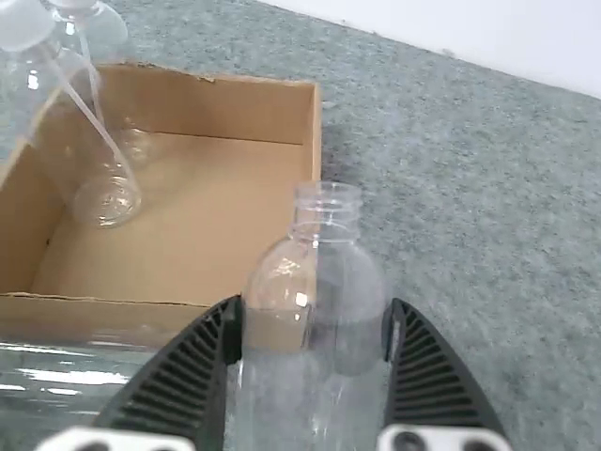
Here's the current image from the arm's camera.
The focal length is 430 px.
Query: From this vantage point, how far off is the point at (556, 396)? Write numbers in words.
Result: two hundred seven millimetres
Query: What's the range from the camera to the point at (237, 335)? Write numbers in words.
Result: one hundred twenty millimetres
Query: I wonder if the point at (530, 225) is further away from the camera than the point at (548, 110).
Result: no
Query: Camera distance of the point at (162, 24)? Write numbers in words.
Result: three hundred forty-seven millimetres
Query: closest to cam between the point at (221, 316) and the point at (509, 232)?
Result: the point at (221, 316)
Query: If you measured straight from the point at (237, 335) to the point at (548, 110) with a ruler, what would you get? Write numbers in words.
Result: two hundred ninety-four millimetres
